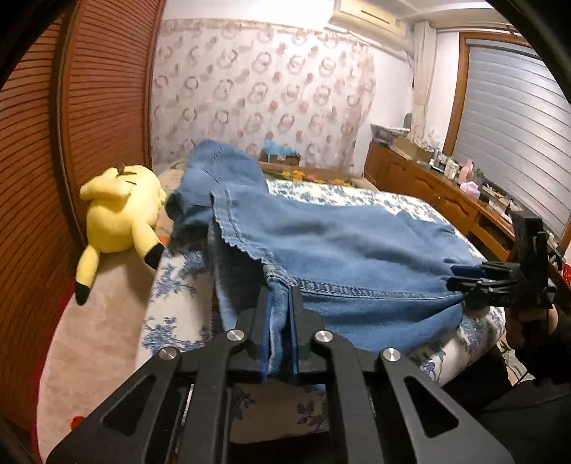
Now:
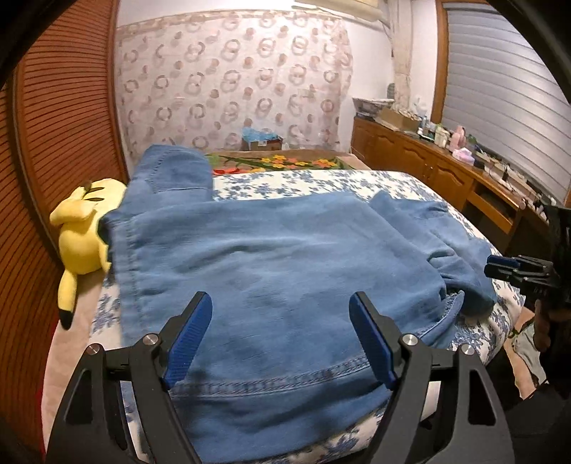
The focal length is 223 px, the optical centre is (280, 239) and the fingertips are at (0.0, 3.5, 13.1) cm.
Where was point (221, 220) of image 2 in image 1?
[294, 211]
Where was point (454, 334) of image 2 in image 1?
[462, 317]
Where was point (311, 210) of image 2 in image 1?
[358, 216]
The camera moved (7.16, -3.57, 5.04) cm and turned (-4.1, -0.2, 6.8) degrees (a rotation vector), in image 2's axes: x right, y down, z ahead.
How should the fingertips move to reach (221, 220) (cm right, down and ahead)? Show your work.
In image 1: (294, 211)
Lens distortion: small
Corrected for the turn = (294, 211) rotated by (4.1, 0.2, -6.8) degrees = (291, 193)
Parallax in x = 291 − 221 = 70 px
Pixels from centre = 291 − 280 = 11 px
Depth = (focal length × move right − pixels from centre × move ahead) ÷ parallax = (223 × 7.16 − 11 × 5.04) ÷ 70 = (1596.68 − 55.44) ÷ 70 = 1541.24 ÷ 70 = 22.0 cm
Right of the camera = (x − centre x) × depth ÷ focal length = (221 − 280) × 22.0 ÷ 223 = -5.8 cm
Down from the camera = (y − centre y) × depth ÷ focal length = (220 − 239) × 22.0 ÷ 223 = -1.9 cm
Offset = (right, down, depth) − fingertips = (-5.8, -1.9, 22.0) − (0.0, 3.5, 13.1) = (-5.8, -5.4, 8.9) cm
Between the fingers? no
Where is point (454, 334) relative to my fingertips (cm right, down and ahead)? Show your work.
In image 1: (462, 317)
Lens distortion: too large to triangulate
Estimated depth ≈ 15.5 cm
Right of the camera ≈ 17.4 cm
Down from the camera ≈ 9.5 cm
Offset = (right, down, depth) − fingertips = (17.4, 9.5, 15.5) − (0.0, 3.5, 13.1) = (17.4, 6.0, 2.4) cm
Between the fingers? no
